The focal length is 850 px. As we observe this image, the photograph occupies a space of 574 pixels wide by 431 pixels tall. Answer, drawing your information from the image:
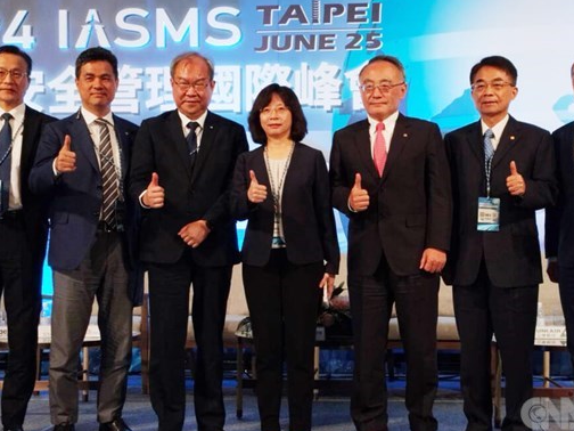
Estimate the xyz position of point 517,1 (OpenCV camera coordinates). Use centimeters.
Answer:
(161, -149, 587)

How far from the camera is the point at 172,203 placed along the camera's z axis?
3.54m

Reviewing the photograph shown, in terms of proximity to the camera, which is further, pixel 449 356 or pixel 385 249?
pixel 449 356

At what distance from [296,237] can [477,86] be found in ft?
3.21

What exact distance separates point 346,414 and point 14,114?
91.5 inches

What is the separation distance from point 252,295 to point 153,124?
842 millimetres

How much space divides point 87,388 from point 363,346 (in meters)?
2.24

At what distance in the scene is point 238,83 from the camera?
6.11m

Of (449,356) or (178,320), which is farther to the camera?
(449,356)

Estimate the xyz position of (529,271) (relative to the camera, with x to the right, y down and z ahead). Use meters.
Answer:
(0.97, 0.23, 3.37)

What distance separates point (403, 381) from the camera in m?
5.84

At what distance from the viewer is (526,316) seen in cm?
341

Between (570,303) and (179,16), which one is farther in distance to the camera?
(179,16)

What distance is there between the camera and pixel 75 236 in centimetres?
355

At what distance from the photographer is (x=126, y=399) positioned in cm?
518

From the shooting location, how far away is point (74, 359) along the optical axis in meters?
3.65

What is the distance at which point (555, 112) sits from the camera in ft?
19.1

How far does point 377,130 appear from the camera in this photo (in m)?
3.53

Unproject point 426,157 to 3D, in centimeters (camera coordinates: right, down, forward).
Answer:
(57, -24, 345)

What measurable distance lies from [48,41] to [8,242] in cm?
304

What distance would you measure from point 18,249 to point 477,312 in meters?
1.95
